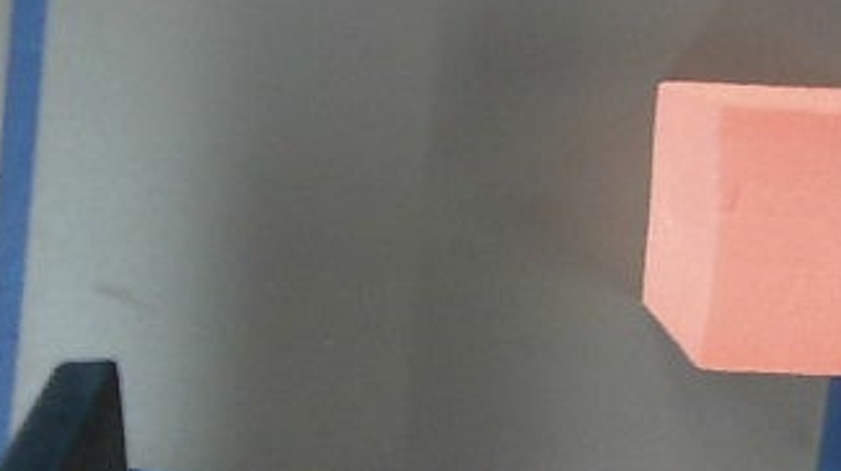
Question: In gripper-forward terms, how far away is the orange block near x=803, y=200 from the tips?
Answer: 123 mm ahead.

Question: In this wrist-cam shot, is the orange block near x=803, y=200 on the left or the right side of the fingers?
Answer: Right, I think.

